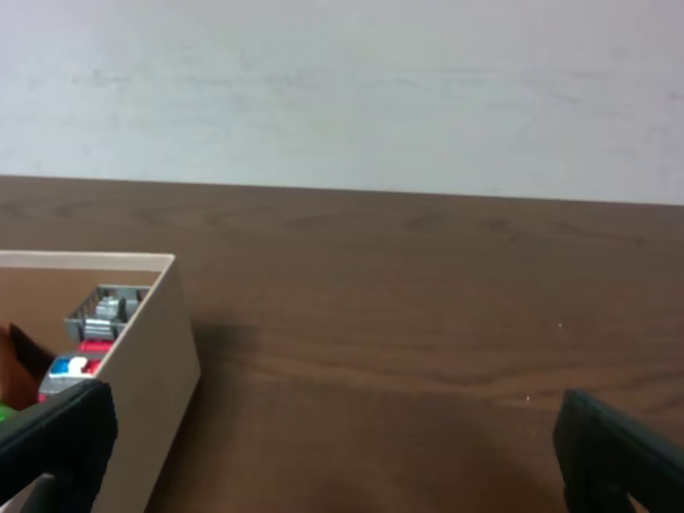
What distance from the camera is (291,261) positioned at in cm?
46.1

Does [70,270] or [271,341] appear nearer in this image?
[70,270]

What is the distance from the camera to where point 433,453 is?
277 mm

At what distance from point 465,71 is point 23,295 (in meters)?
0.474

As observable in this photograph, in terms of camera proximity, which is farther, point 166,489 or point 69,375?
point 166,489

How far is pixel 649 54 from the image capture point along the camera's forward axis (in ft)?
1.609

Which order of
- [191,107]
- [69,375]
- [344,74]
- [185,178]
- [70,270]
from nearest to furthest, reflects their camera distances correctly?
[69,375] → [70,270] → [344,74] → [191,107] → [185,178]

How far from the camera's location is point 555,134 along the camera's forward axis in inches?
21.39

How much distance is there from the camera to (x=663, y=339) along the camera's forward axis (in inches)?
14.24

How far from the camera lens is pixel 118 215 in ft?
1.801

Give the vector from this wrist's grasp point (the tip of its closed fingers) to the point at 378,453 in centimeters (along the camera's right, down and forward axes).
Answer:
(2.5, 8.3, 18.2)

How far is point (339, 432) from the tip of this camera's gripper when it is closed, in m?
0.209

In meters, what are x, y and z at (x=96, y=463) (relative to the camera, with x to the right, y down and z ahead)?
(-0.048, 0.041, 0.089)

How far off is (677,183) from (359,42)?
1.343 ft

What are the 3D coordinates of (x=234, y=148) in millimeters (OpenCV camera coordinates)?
(-141, -141, 600)

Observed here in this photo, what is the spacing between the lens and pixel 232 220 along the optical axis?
537mm

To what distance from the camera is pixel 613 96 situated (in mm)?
515

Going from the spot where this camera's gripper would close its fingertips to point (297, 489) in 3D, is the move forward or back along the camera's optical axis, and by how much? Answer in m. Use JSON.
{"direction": "forward", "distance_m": 0.162}

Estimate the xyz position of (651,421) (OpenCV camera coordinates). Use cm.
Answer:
(19.6, 10.4, 29.7)

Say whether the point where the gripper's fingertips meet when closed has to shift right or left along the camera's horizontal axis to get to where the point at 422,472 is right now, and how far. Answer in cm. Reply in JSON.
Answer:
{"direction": "right", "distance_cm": 4.9}

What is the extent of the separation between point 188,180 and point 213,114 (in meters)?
0.103

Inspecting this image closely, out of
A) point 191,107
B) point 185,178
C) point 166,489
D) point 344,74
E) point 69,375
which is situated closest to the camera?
point 69,375

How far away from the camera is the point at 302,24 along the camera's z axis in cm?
51.4

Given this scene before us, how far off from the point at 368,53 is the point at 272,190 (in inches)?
8.14

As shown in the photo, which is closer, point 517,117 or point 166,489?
point 166,489

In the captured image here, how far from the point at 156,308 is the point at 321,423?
127 mm

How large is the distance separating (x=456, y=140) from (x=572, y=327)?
0.273 m
